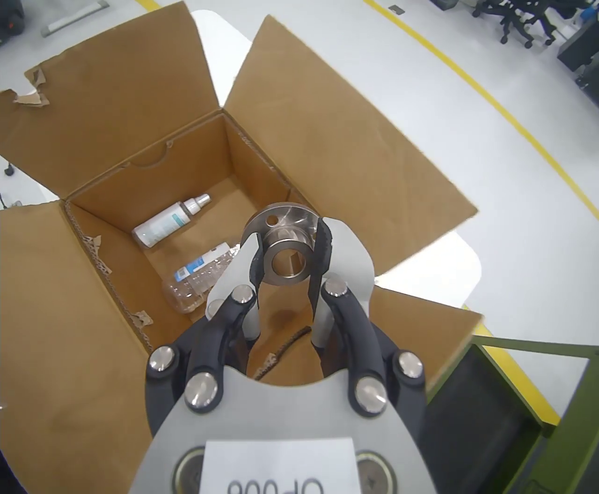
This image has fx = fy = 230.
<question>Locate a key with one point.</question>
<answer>There isn't a key in this view.</answer>
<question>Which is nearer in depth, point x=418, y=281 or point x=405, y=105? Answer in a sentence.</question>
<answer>The nearer to the camera, of point x=418, y=281 and point x=405, y=105, is point x=418, y=281.</answer>
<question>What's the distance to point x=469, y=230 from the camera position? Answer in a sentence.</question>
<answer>The distance from the camera to point x=469, y=230 is 119.5 centimetres.</answer>
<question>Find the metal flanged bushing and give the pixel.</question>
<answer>x=282, y=217</answer>
